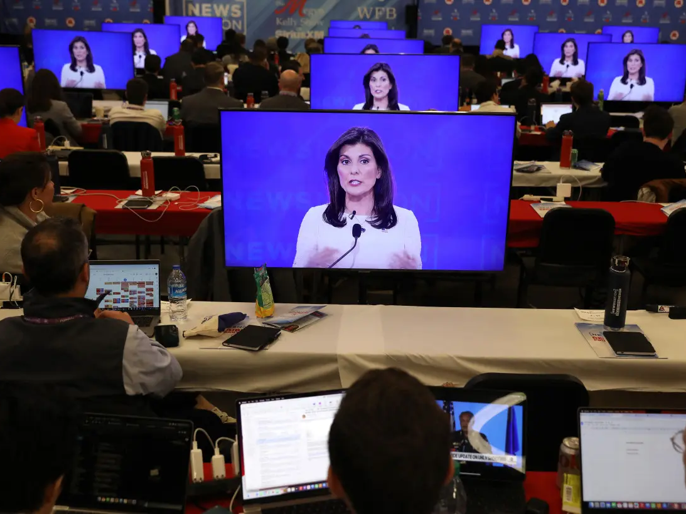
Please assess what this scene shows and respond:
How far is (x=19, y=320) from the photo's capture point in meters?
2.20

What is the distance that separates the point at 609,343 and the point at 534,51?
32.0 ft

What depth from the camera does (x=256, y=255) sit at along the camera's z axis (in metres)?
3.04

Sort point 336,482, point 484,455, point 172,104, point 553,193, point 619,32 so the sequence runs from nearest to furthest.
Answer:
point 336,482 < point 484,455 < point 553,193 < point 172,104 < point 619,32

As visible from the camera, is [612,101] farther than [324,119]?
Yes

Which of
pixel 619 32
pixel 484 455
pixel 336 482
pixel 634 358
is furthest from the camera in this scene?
pixel 619 32

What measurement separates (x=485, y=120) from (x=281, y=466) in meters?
1.58

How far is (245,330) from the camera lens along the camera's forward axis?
282cm

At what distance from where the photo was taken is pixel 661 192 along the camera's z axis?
4.77 m

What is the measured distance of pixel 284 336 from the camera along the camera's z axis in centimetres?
281

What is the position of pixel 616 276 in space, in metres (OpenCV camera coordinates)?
(1.01, 0.07, 2.75)

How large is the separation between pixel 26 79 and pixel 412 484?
837 cm

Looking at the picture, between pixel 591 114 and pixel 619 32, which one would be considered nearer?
pixel 591 114

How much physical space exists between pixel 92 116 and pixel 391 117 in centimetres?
565

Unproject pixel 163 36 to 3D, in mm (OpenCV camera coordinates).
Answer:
(-2765, -3408, 11539)

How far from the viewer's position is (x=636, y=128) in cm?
725

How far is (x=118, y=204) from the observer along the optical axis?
4.60 metres

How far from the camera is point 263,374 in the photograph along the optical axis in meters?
2.73

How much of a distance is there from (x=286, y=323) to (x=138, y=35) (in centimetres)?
971

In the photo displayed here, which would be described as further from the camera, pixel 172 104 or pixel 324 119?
pixel 172 104

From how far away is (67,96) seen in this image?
7856 mm

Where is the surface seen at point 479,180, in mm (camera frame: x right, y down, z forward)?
(533, -299, 2909)

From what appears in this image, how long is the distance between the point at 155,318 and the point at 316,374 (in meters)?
0.68
